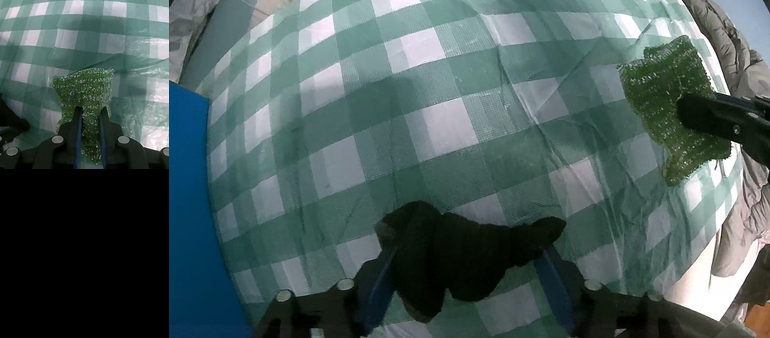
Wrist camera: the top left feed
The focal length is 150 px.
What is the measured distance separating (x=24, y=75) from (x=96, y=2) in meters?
0.16

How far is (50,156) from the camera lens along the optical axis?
2.59 inches

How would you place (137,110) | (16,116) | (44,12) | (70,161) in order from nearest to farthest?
(70,161) → (137,110) → (16,116) → (44,12)

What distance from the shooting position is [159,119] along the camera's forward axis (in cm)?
15.9

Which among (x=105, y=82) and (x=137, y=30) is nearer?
(x=105, y=82)

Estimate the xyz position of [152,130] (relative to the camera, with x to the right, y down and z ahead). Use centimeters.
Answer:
(8.2, 5.7, 15.9)

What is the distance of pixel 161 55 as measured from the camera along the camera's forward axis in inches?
6.67

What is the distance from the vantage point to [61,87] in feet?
0.44

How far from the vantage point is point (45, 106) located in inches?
7.80

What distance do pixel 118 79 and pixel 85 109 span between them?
0.08 m

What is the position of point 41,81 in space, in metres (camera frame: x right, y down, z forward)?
(-0.062, -0.004, 0.206)

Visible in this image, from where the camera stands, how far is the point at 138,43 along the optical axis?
18.0 cm

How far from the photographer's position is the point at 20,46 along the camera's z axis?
227mm

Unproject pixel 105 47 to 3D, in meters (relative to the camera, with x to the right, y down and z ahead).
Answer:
(0.028, -0.049, 0.191)

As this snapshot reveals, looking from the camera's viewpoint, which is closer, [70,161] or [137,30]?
[70,161]

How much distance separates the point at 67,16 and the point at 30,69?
0.10m

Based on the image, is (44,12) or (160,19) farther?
(44,12)

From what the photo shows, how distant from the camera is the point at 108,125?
92 millimetres

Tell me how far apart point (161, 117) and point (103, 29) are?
0.463 feet

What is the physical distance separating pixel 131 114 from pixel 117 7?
0.15m

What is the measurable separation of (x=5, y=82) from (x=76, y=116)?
0.18 m

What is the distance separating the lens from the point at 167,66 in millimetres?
165

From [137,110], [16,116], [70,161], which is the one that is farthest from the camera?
[16,116]
